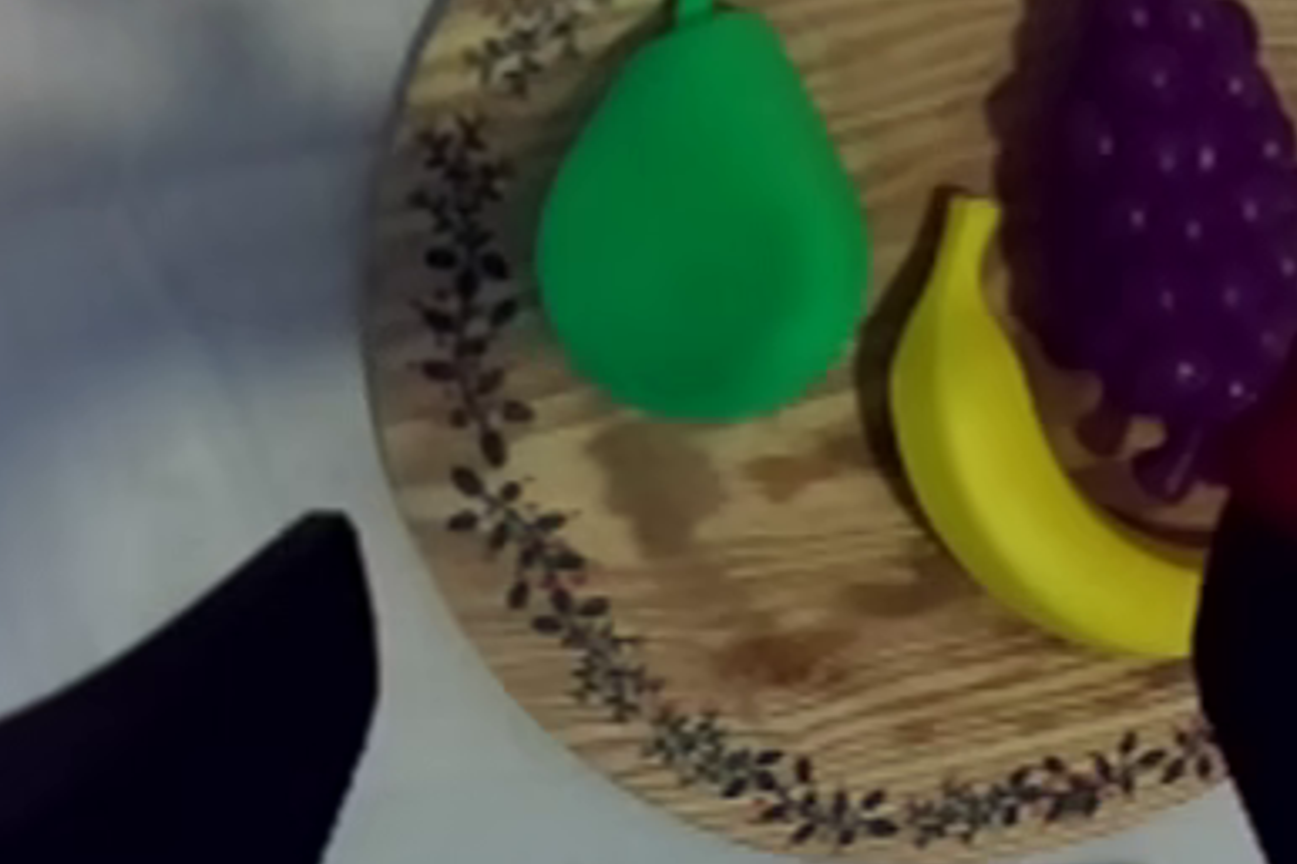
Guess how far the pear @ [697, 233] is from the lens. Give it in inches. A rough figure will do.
10
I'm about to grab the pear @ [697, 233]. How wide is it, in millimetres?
69
